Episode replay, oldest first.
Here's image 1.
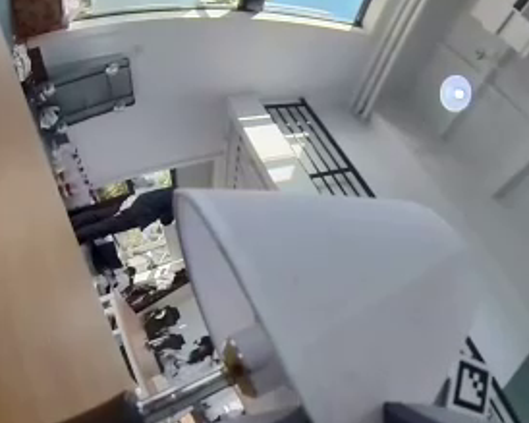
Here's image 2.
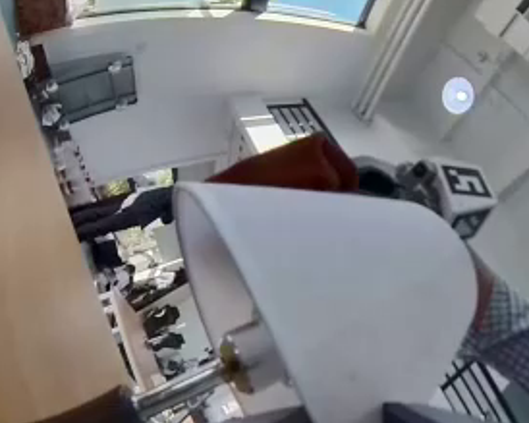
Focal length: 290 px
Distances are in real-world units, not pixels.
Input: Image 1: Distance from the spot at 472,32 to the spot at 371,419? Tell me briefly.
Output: Estimated: 5.29 metres.
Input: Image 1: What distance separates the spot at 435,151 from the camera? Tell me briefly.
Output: 4.26 metres.
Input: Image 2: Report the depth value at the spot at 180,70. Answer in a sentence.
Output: The depth is 3.48 metres.
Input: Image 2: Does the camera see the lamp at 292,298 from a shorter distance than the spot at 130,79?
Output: yes
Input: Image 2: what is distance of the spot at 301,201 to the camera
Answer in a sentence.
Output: The depth is 0.12 metres.
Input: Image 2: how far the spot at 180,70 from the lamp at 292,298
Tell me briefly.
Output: Roughly 3.93 metres in a straight line.
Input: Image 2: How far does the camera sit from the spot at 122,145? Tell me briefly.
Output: Approximately 3.89 metres.
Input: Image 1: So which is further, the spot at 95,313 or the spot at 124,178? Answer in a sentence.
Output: I'd go with the spot at 124,178.
